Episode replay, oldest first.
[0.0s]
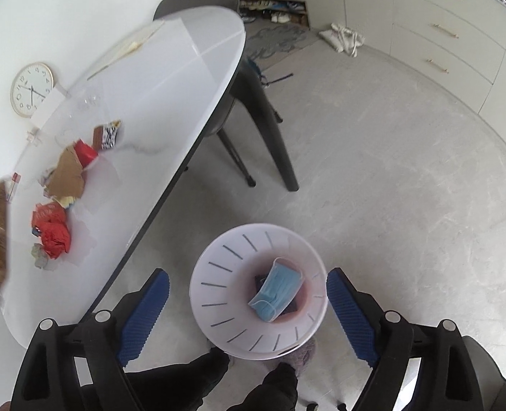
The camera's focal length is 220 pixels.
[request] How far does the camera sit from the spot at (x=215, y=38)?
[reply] 0.328 m
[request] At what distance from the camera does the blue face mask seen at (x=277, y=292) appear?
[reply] 0.506 m
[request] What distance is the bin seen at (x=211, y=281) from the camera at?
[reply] 0.438 m
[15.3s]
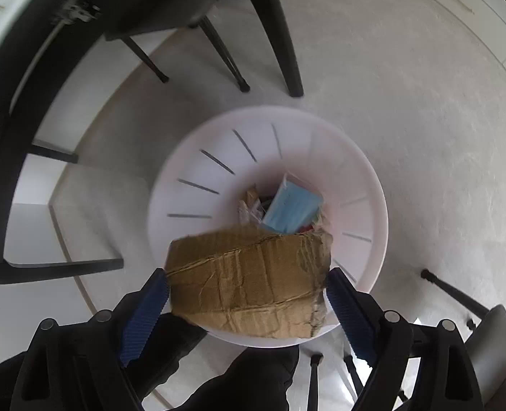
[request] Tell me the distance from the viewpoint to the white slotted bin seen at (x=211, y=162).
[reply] 0.266 m
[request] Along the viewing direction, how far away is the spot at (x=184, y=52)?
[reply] 0.854 m
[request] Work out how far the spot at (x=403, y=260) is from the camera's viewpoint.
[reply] 0.606 m
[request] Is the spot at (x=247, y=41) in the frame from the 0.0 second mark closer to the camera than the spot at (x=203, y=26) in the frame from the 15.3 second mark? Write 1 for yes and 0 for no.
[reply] 0
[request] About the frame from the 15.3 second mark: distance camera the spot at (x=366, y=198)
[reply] 0.210 m
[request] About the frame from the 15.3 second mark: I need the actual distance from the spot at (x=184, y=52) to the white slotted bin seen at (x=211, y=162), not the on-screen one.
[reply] 0.950 m
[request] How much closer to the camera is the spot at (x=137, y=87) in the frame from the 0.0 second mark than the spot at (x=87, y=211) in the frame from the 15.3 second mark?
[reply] 0.624 m
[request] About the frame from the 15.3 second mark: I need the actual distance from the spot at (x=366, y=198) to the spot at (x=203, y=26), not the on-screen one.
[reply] 0.591 m
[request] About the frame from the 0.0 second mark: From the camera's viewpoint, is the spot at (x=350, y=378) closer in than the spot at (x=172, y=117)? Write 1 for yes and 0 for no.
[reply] 0
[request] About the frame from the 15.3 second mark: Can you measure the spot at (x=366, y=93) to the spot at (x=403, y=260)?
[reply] 0.601 m
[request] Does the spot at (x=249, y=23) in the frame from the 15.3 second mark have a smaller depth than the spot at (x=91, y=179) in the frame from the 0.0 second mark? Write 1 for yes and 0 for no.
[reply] 0
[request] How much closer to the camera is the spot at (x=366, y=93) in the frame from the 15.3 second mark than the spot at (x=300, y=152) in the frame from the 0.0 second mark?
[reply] 0.388 m
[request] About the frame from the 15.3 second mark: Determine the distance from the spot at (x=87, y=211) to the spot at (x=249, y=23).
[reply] 1.258 m
